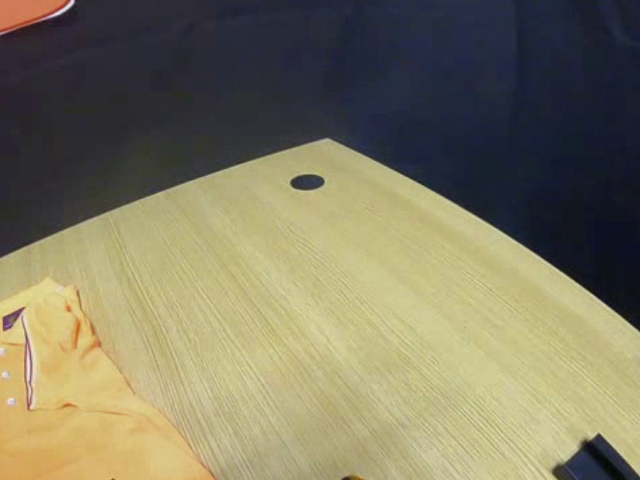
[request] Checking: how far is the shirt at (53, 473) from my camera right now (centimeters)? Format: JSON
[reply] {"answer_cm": 25.4}
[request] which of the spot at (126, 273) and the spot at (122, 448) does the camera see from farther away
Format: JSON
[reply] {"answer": "spot at (126, 273)"}
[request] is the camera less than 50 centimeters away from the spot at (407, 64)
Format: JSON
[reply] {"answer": false}
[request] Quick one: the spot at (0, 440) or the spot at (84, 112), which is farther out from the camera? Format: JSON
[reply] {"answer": "spot at (84, 112)"}
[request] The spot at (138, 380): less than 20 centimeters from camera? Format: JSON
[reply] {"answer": false}
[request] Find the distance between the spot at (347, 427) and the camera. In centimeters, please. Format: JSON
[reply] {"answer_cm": 31.3}
